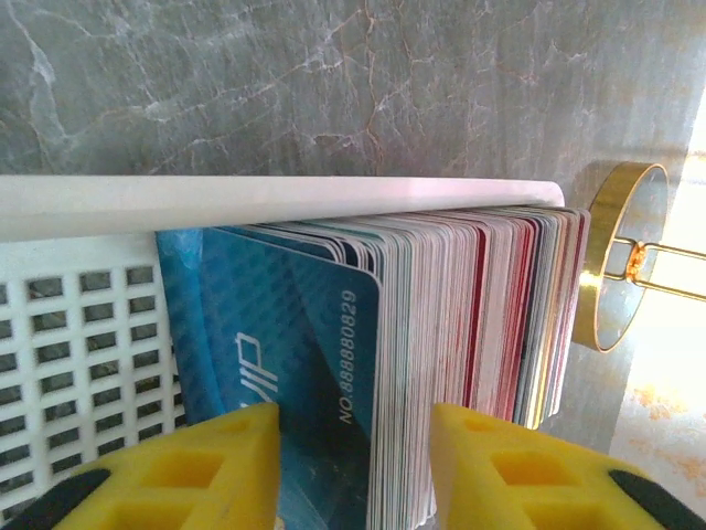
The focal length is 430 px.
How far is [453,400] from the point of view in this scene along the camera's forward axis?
0.11m

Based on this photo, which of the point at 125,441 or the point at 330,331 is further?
the point at 125,441

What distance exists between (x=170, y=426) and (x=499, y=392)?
0.10 meters

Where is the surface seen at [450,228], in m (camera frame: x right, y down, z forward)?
(0.021, -0.008, 0.098)

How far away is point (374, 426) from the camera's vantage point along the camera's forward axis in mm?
86

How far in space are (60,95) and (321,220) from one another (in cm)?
5.9

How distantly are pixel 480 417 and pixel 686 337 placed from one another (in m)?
0.56

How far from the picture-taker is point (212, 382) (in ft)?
0.35

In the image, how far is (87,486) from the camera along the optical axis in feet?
0.20

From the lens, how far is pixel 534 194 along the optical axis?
0.488ft

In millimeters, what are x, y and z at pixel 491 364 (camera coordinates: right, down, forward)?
(39, 30, 124)

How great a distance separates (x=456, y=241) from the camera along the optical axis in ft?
0.32

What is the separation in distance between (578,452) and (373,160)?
11.0 centimetres

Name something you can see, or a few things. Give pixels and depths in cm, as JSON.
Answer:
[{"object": "credit cards", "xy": [320, 375], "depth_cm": 8.4}]

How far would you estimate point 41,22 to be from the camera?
8.3 cm

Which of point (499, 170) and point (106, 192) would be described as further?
point (499, 170)

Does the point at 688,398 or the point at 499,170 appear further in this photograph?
the point at 688,398

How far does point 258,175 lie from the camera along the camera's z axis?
0.12 metres
